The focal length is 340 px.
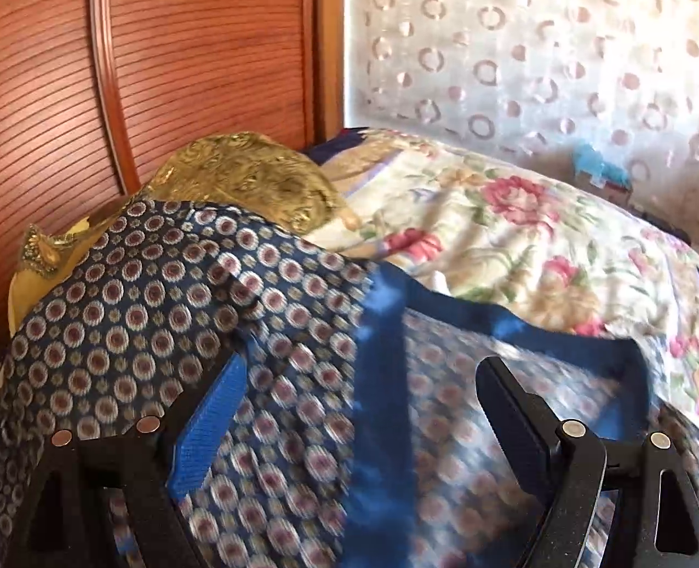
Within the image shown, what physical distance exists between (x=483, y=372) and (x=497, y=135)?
1845 millimetres

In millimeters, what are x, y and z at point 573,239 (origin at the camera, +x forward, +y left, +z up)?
(749, -595, 112)

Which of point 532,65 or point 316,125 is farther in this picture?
point 532,65

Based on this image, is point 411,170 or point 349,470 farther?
point 411,170

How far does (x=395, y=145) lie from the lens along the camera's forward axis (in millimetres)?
1077

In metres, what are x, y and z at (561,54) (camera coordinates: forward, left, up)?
(1.108, -1.032, 1.105)

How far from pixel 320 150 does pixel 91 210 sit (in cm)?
69.9

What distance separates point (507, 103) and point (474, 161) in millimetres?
740

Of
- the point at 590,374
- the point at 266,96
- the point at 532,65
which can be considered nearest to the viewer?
the point at 590,374

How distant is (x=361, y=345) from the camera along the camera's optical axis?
20.3 centimetres

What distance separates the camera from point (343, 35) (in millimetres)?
1641

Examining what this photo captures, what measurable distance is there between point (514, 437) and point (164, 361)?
7.08 inches

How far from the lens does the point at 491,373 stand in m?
0.098

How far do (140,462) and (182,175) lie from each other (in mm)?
305

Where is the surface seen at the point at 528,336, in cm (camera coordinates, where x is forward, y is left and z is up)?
(21.3, -12.6, -3.8)

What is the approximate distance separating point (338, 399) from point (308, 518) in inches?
2.74

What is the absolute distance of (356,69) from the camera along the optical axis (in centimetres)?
178.3

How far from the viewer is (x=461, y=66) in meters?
1.441

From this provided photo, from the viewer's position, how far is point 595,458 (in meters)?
0.055

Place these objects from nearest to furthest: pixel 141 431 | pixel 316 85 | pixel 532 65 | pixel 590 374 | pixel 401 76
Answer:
1. pixel 141 431
2. pixel 590 374
3. pixel 316 85
4. pixel 532 65
5. pixel 401 76

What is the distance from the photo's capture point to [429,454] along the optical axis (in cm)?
15.7

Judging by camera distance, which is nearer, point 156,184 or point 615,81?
point 156,184

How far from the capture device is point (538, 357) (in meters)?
0.197
